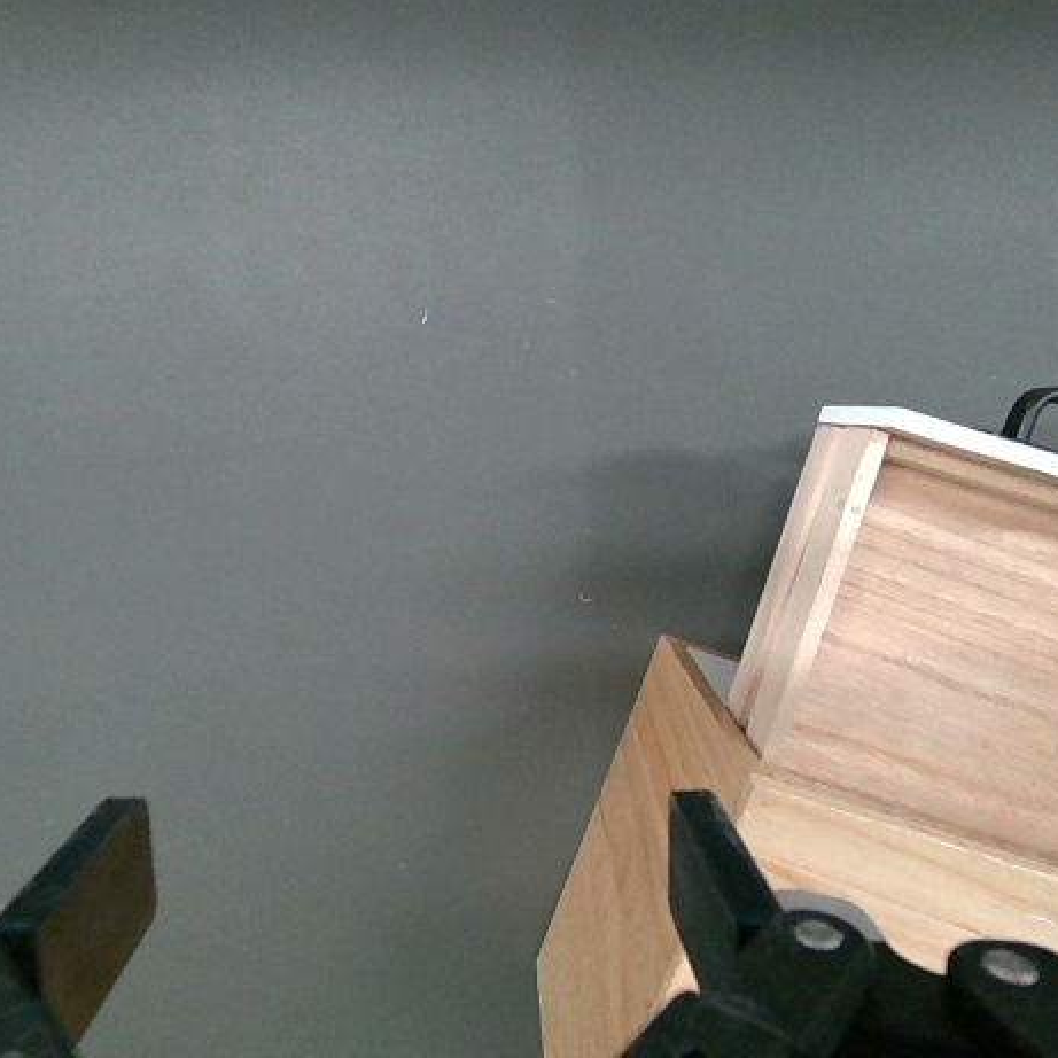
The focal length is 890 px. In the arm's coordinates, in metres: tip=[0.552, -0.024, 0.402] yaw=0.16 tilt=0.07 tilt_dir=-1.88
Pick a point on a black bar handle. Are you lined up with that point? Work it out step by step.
Black bar handle: pixel (1027, 409)
Where the gripper would land: (476, 515)
Gap right in the picture ≈ 0.261 m
Gap up in the picture ≈ 0.068 m
Picture right, in the arm's axes = (cos(yaw), sin(yaw)) = (cos(0.16), sin(0.16)) = (0.987, 0.159)
Picture up, in the arm's axes = (-sin(yaw), cos(yaw)) = (-0.159, 0.987)
Move = gap right * picture right + gap up * picture up = 0.261 * (0.987, 0.159) + 0.068 * (-0.159, 0.987) = (0.247, 0.109) m
Target = tip + move = (0.552, -0.024) + (0.247, 0.109) = (0.799, 0.085) m
Length of the move = sqrt(0.247^2 + 0.109^2) = 0.270 m
Lined up (within 0.02 m)? 0.270 >= 0.02, so no
